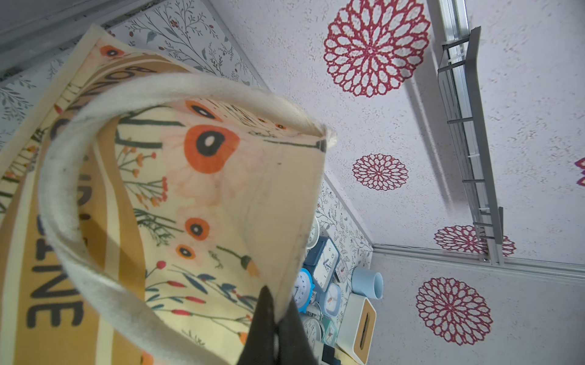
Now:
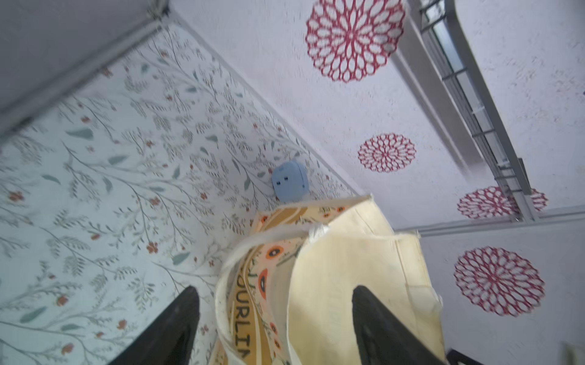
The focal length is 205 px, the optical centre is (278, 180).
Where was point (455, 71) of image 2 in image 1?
[463, 117]
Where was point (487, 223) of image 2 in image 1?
[457, 257]
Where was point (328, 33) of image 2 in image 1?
[348, 42]
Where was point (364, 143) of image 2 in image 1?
[360, 158]
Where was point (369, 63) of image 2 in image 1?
[383, 83]
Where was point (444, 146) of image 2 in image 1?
[436, 179]
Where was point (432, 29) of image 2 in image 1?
[451, 70]
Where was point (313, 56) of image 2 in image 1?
[329, 61]
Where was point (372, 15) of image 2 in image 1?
[396, 35]
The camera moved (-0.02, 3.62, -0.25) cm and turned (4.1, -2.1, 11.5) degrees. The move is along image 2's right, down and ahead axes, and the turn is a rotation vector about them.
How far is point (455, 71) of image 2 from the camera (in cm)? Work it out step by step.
In image 1: (463, 117)
Lens distortion: small, but non-square pixels can throw off triangulation
Estimated depth ≈ 38.1 cm
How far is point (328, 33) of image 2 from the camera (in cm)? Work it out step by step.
In image 1: (348, 42)
Lens distortion: small, but non-square pixels can throw off triangulation
Estimated depth ≈ 46.4 cm
